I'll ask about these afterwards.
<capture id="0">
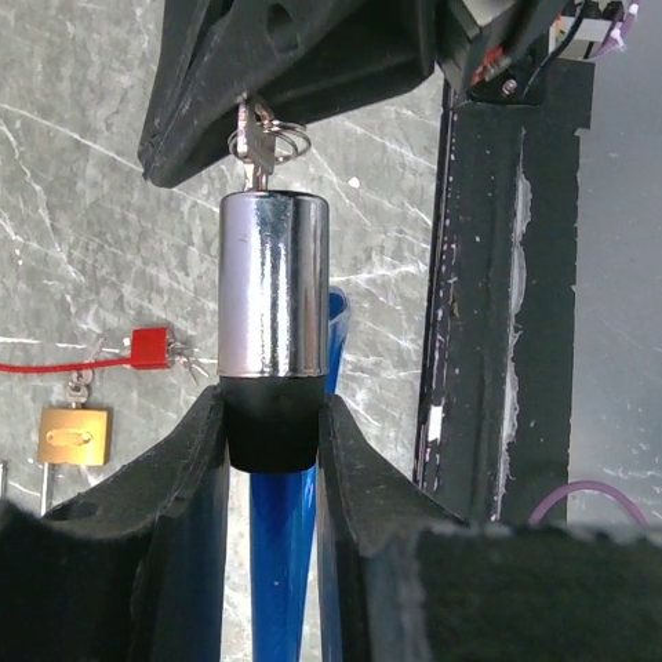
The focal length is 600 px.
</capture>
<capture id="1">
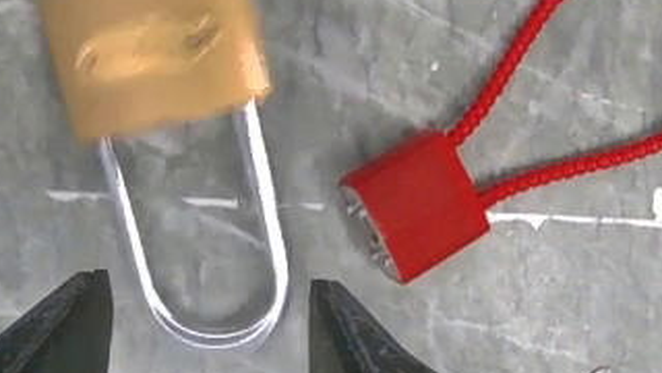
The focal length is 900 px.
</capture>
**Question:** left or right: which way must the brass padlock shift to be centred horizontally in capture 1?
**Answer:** Right.

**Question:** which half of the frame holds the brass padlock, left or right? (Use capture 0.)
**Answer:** Left.

